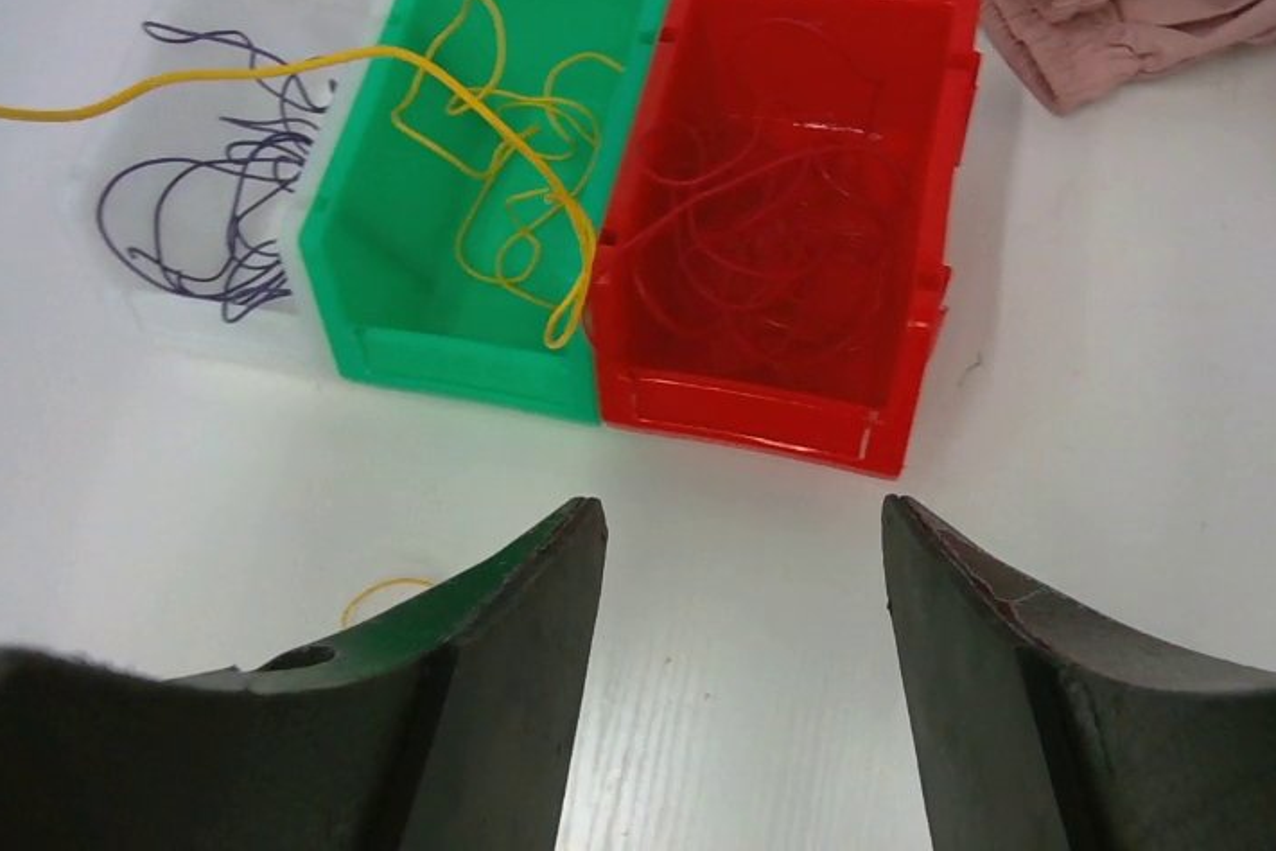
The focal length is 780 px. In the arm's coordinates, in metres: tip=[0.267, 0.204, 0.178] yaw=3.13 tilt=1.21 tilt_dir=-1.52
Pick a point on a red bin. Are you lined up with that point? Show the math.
Red bin: pixel (774, 275)
Where the gripper would land if it went straight down: (810, 595)
Error right in the image ≈ -0.012 m
Error up in the image ≈ 0.138 m
Image right, in the arm's axes = (cos(yaw), sin(yaw)) = (cos(3.13), sin(3.13)) = (-1.000, 0.012)
Image up, in the arm's axes = (-sin(yaw), cos(yaw)) = (-0.012, -1.000)
Move = error right × image right + error up × image up = -0.012 × (-1.000, 0.012) + 0.138 × (-0.012, -1.000) = (0.010, -0.138) m
New position = tip + move = (0.267, 0.204) + (0.010, -0.138) = (0.277, 0.066) m
Length of the move = √(0.010² + (-0.138)²) = 0.138 m
Lined up (within 0.02 m)? 0.138 ≥ 0.02, so no
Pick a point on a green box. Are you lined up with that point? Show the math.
Green box: pixel (410, 194)
Where the gripper would land if it went straight down: (810, 595)
Error right in the image ≈ -0.167 m
Error up in the image ≈ 0.169 m
Image right, in the arm's axes = (cos(yaw), sin(yaw)) = (cos(3.13), sin(3.13)) = (-1.000, 0.012)
Image up, in the arm's axes = (-sin(yaw), cos(yaw)) = (-0.012, -1.000)
Move = error right × image right + error up × image up = -0.167 × (-1.000, 0.012) + 0.169 × (-0.012, -1.000) = (0.165, -0.171) m
New position = tip + move = (0.267, 0.204) + (0.165, -0.171) = (0.432, 0.033) m
Length of the move = √(0.165² + (-0.171)²) = 0.238 m
Lined up (within 0.02 m)? 0.238 ≥ 0.02, so no
